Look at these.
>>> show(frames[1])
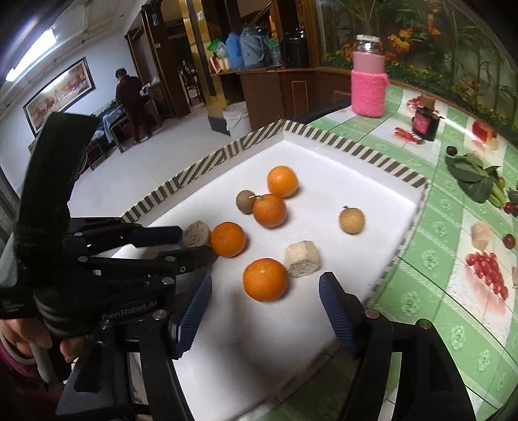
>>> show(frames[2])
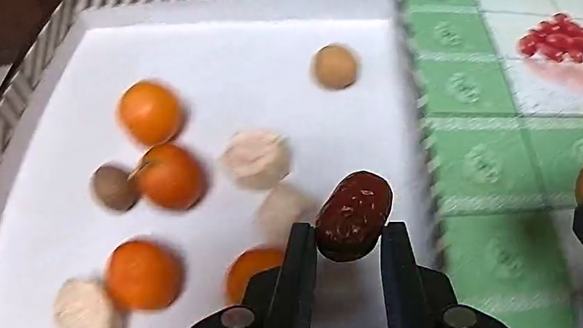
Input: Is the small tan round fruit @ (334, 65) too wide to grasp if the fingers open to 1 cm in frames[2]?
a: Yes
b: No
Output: a: Yes
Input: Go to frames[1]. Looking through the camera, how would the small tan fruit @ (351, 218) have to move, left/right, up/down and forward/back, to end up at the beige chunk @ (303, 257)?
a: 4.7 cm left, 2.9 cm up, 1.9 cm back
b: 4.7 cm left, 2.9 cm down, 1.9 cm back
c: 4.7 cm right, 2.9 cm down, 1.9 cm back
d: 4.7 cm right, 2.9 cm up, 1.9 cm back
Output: b: 4.7 cm left, 2.9 cm down, 1.9 cm back
